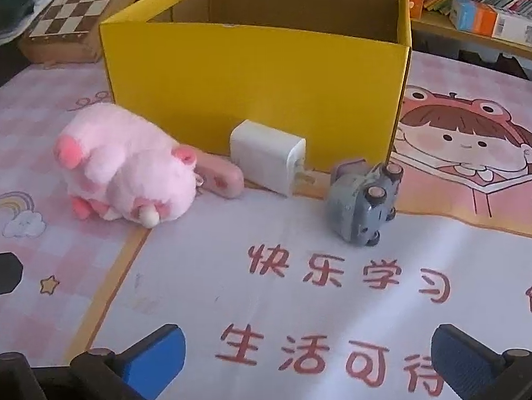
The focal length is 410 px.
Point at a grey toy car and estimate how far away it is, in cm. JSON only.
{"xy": [364, 203], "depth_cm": 25.5}
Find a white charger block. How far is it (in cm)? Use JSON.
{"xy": [267, 155], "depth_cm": 29.0}
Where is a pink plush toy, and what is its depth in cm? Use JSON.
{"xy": [126, 164], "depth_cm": 24.6}
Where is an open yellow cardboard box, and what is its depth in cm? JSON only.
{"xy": [259, 83], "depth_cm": 28.3}
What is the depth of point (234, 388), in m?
0.21
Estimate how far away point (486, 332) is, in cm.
23.8
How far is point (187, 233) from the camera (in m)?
0.28
